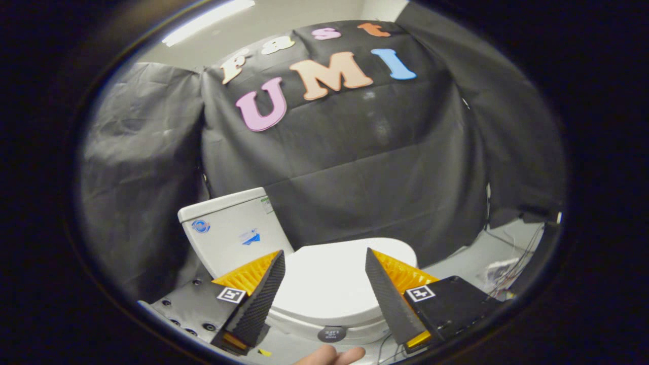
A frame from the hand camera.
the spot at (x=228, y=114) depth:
0.760 m
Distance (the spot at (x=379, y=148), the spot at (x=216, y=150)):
0.873 m
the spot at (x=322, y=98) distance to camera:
0.666 m
